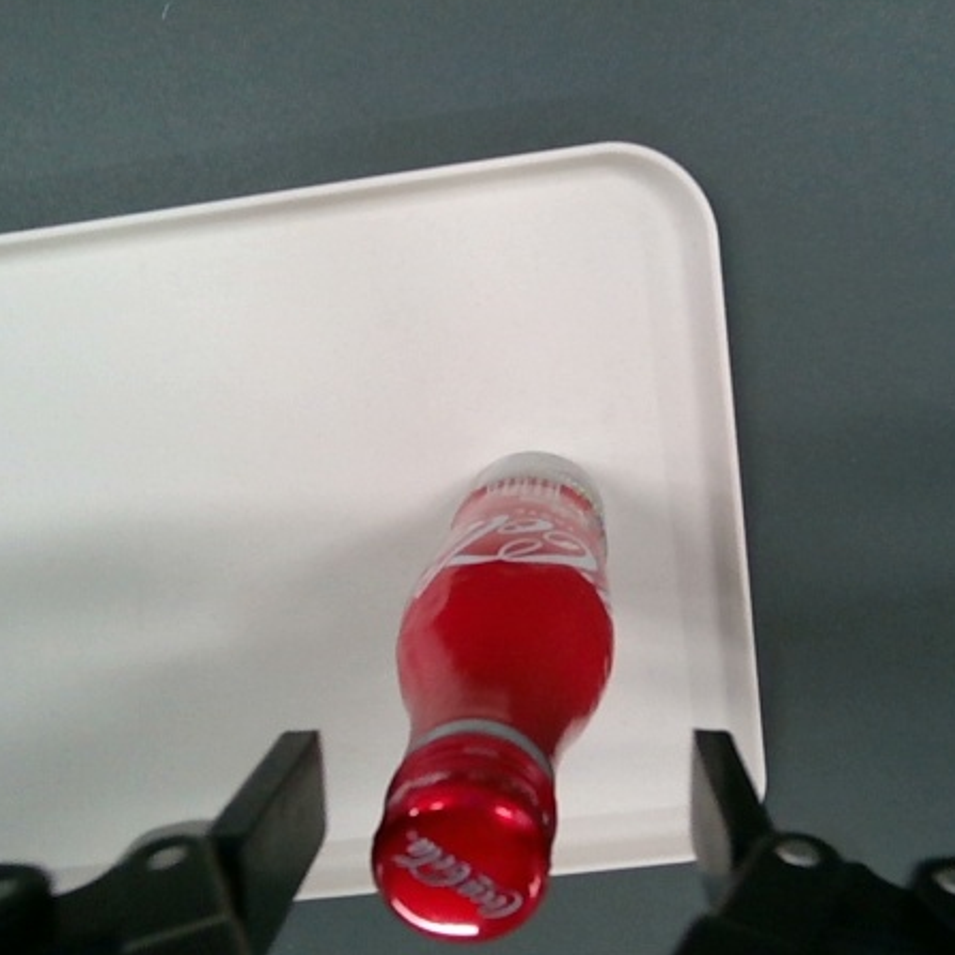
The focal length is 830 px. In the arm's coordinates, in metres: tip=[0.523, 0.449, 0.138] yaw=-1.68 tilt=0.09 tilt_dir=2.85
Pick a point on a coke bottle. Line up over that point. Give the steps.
Coke bottle: at (501, 631)
Spot straight below the gripper: (496, 762)
Error right in the image: about 0.000 m
Error up in the image: about 0.019 m
Image right, in the arm's axes = (cos(yaw), sin(yaw)) = (cos(-1.68), sin(-1.68)) = (-0.109, -0.994)
Image up, in the arm's axes = (-sin(yaw), cos(yaw)) = (0.994, -0.109)
Move = error right * image right + error up * image up = 0.000 * (-0.109, -0.994) + 0.019 * (0.994, -0.109) = (0.019, -0.002) m
Goal = tip + move = (0.523, 0.449) + (0.019, -0.002) = (0.542, 0.447) m
Length of the move = sqrt(0.019^2 + (-0.002)^2) = 0.019 m
Lined up already (within 0.02 m)? 0.019 < 0.02, so yes
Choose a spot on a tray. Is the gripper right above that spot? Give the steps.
Tray: at (178, 458)
Spot straight below the gripper: (496, 762)
Error right in the image: about -0.126 m
Error up in the image: about 0.033 m
Image right, in the arm's axes = (cos(yaw), sin(yaw)) = (cos(-1.68), sin(-1.68)) = (-0.109, -0.994)
Image up, in the arm's axes = (-sin(yaw), cos(yaw)) = (0.994, -0.109)
Move = error right * image right + error up * image up = -0.126 * (-0.109, -0.994) + 0.033 * (0.994, -0.109) = (0.047, 0.122) m
Goal = tip + move = (0.523, 0.449) + (0.047, 0.122) = (0.570, 0.571) m
Length of the move = sqrt(0.047^2 + 0.122^2) = 0.131 m
Lined up (within 0.02 m)? 0.131 >= 0.02, so no
